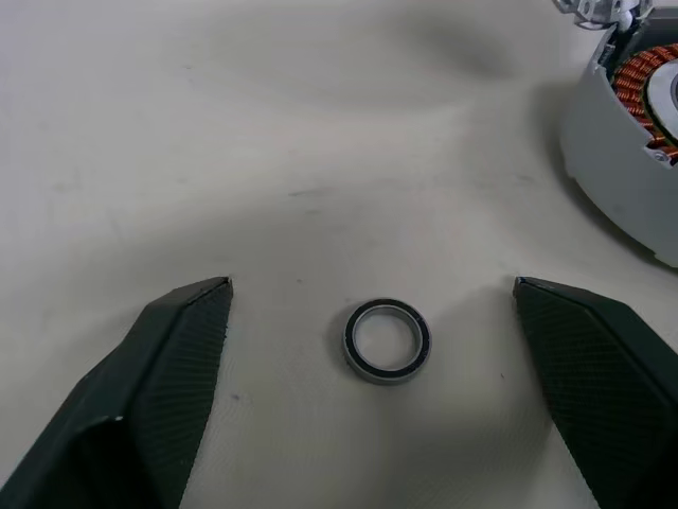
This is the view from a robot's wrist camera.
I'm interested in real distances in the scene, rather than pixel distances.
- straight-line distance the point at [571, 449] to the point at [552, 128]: 10.4 cm
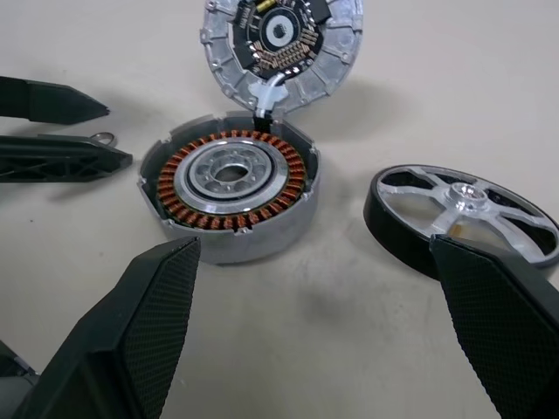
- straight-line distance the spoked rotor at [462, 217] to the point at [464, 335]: 7.5 cm
